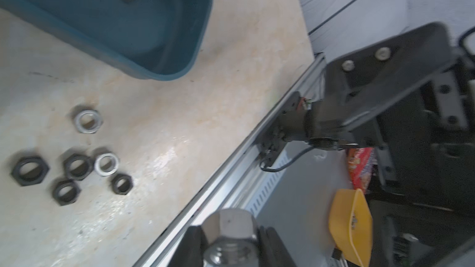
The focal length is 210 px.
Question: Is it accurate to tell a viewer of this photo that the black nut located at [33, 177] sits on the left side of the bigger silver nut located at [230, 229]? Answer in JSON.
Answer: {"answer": "yes"}

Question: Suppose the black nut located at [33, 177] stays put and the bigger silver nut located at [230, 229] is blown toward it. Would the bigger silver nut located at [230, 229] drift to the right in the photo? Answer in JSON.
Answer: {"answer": "no"}

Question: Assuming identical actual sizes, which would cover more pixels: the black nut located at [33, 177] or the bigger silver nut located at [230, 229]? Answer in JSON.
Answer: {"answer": "the bigger silver nut"}

